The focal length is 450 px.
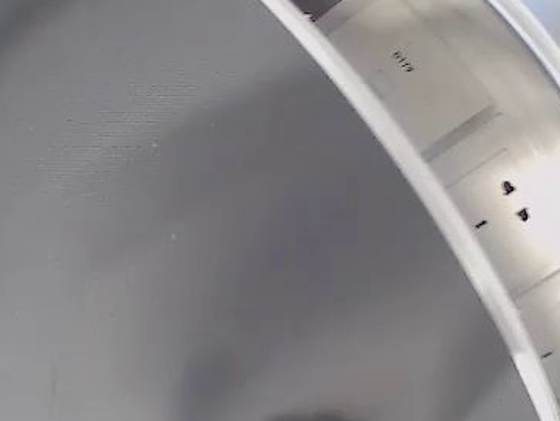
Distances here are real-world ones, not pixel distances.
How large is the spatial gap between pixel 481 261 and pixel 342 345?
0.127 feet

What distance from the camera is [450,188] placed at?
214mm

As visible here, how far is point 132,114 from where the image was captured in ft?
0.33

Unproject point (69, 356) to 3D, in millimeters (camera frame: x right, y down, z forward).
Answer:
(-53, 34, 89)

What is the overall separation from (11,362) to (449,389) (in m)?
0.12

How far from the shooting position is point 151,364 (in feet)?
0.29

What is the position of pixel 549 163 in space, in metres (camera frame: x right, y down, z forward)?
(0.135, -0.029, 0.182)

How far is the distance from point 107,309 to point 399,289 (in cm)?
6.7

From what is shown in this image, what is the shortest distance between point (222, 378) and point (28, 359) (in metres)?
0.06

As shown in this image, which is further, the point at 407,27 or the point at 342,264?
the point at 407,27

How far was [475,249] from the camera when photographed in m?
0.10

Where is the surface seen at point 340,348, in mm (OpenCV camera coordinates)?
(13, 30, 92)

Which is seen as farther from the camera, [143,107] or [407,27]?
[407,27]

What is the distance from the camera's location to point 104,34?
0.11m

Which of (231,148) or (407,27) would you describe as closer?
(231,148)

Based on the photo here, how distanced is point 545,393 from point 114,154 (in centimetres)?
12.9

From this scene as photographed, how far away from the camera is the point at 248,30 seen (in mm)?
107

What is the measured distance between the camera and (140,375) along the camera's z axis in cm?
8.9

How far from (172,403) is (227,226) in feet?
0.14

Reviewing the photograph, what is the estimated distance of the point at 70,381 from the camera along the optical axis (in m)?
0.09

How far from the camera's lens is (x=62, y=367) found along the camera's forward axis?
8.8 cm
